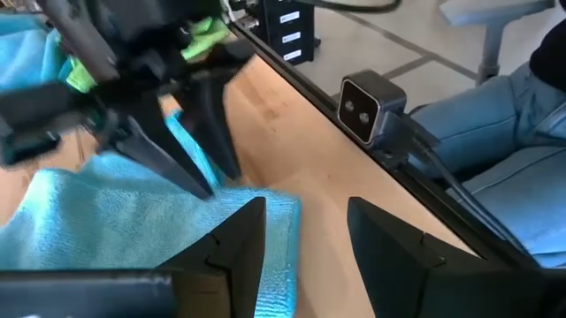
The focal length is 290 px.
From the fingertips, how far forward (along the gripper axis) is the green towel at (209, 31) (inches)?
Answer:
The green towel at (209, 31): 3.9in.
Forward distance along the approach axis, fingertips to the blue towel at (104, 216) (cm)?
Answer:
I'd say 8.0cm.
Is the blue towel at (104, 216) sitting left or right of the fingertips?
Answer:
Left!
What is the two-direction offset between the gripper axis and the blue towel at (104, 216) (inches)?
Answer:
Move 5.5in left and 2.0in down.
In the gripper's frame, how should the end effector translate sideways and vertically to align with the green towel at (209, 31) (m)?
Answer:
It's 0.058m left and 0.071m up.
